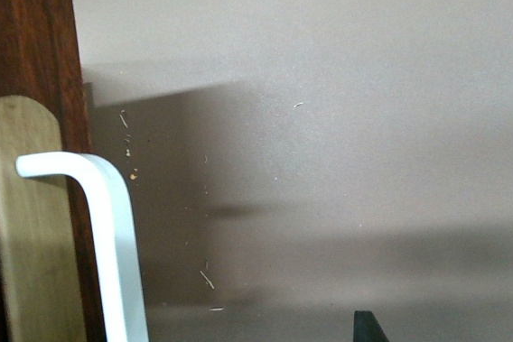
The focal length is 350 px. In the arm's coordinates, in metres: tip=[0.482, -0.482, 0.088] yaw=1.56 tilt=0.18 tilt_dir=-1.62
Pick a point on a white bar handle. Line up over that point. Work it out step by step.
White bar handle: pixel (101, 180)
Going straight down, the gripper lands at: (283, 260)
Error right in the picture: about -0.034 m
Error up in the picture: about 0.070 m
Picture right, in the arm's axes = (cos(yaw), sin(yaw)) = (cos(1.56), sin(1.56)) = (0.011, 1.000)
Picture up, in the arm's axes = (-sin(yaw), cos(yaw)) = (-1.000, 0.011)
Move = error right * picture right + error up * picture up = -0.034 * (0.011, 1.000) + 0.070 * (-1.000, 0.011) = (-0.070, -0.033) m
New position = tip + move = (0.482, -0.482) + (-0.070, -0.033) = (0.412, -0.515) m
Distance to move = sqrt((-0.070)^2 + (-0.033)^2) = 0.077 m
Lined up to begin with (within 0.02 m)? 0.077 >= 0.02, so no
